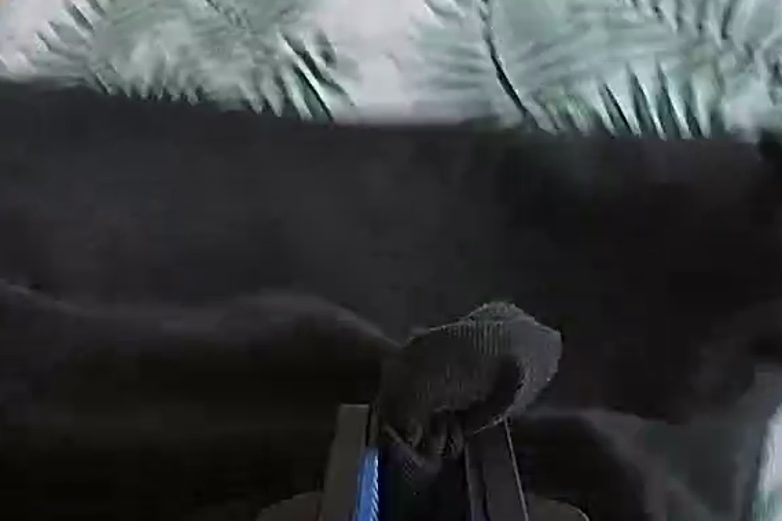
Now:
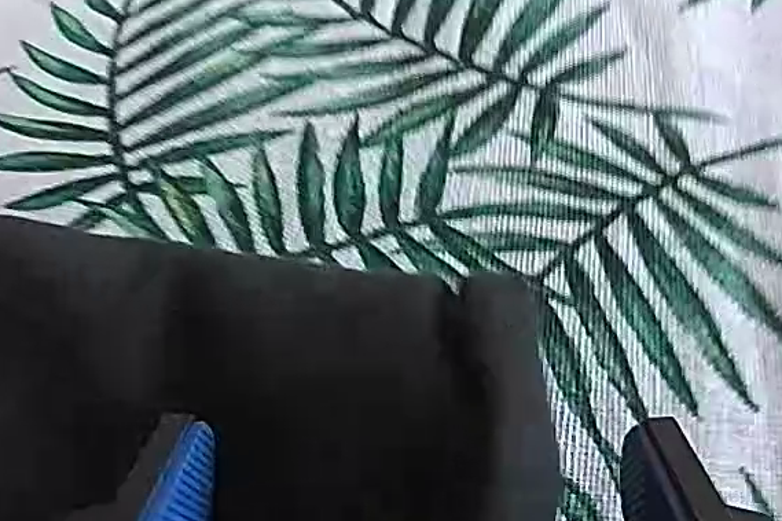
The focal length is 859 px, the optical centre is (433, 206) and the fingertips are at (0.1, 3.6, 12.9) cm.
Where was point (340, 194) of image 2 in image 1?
[662, 117]
